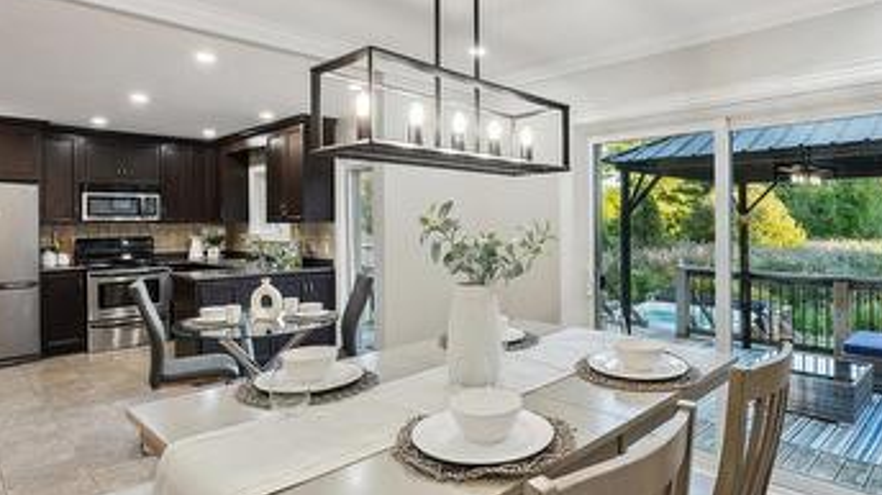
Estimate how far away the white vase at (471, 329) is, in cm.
167.6
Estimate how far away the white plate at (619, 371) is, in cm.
184.2
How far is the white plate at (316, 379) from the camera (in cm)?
166.4
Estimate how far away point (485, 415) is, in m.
1.204
